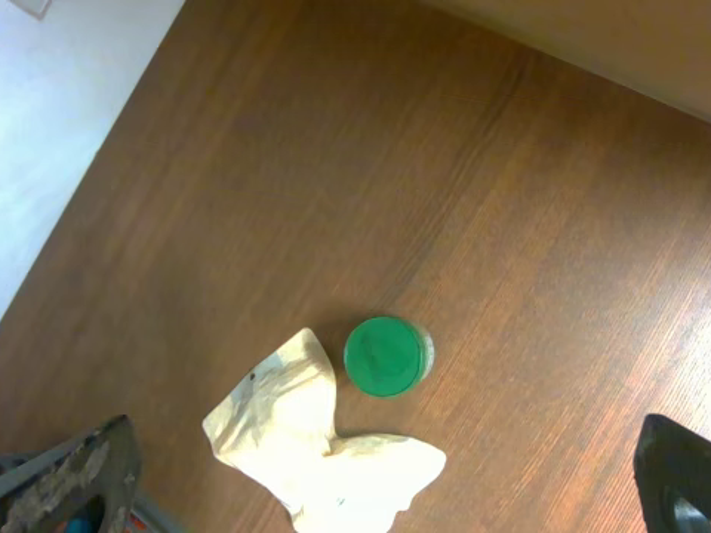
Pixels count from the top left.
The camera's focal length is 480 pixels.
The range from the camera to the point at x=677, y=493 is 77 millimetres.
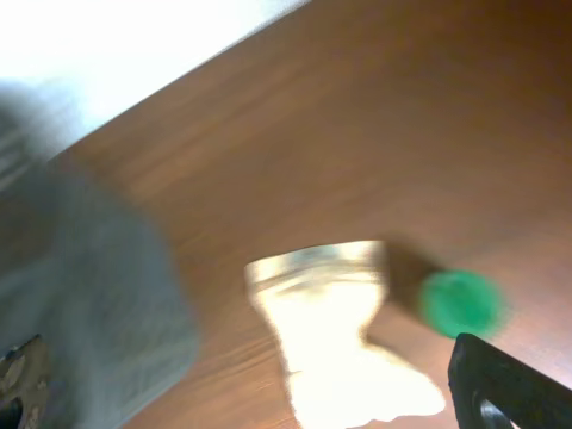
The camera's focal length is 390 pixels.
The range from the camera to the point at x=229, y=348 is 481 millimetres.
